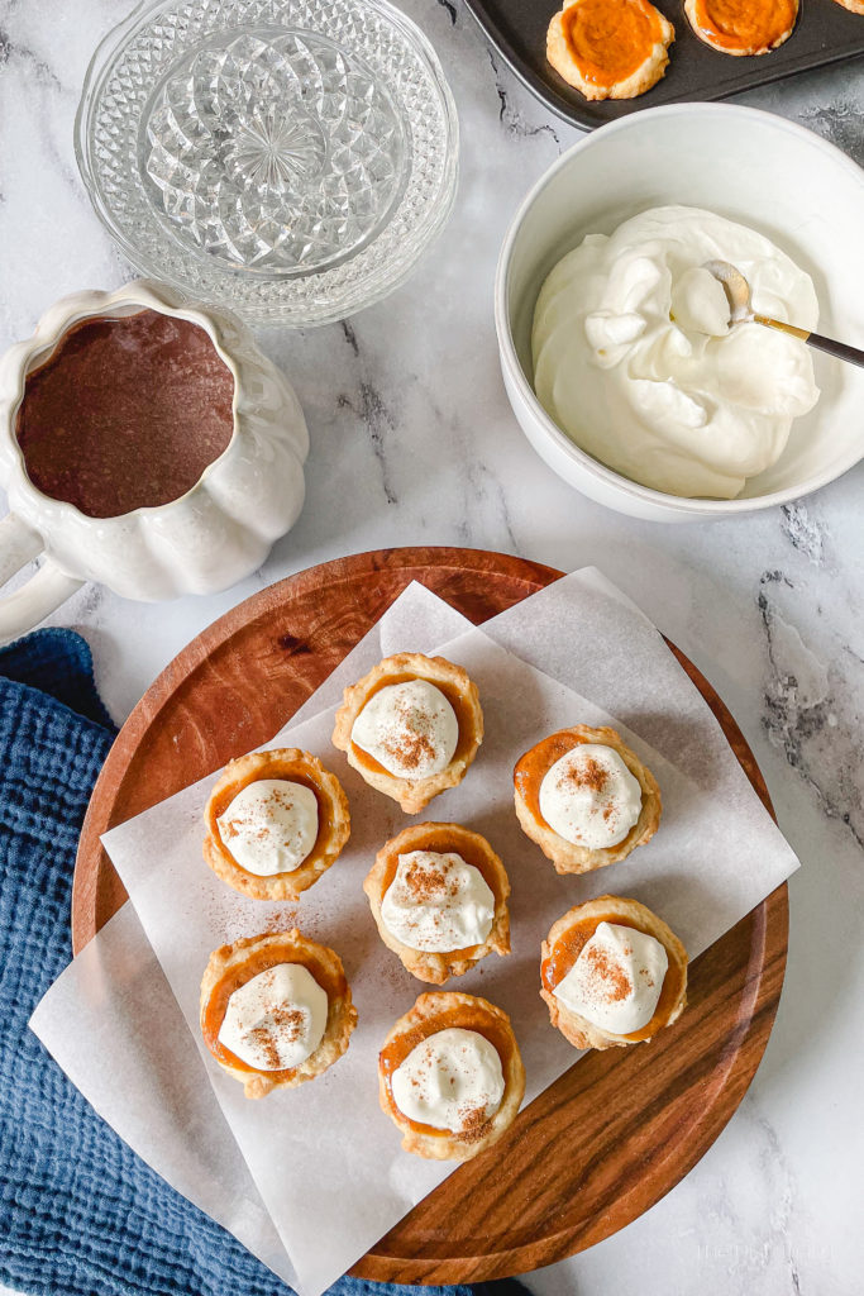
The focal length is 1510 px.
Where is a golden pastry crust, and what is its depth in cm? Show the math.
Position in the image: (428, 1025)
Endpoints: (449, 1159), (452, 990)
Apparent size = sqrt((452 - 449)^2 + (1159 - 990)^2) = 169 px
Actual size: about 6.1 cm
Depth = focal length * actual size / apparent size = 1510 * 6.1 / 169 = 54.5 cm
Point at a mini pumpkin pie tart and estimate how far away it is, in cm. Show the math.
Position in the image: (450, 1076)
Endpoints: (444, 1159), (457, 994)
Apparent size = sqrt((457 - 444)^2 + (1159 - 994)^2) = 166 px
Actual size: about 5.8 cm
Depth = focal length * actual size / apparent size = 1510 * 5.8 / 166 = 52.8 cm
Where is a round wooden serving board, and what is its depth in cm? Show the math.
Position in the image: (596, 1097)
Endpoints: (228, 615), (658, 1196)
Apparent size = sqrt((658 - 228)^2 + (1196 - 615)^2) = 723 px
Actual size: about 26.6 cm
Depth = focal length * actual size / apparent size = 1510 * 26.6 / 723 = 55.6 cm
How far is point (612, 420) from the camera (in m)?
0.55
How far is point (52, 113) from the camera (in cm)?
61.8
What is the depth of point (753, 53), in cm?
58.9
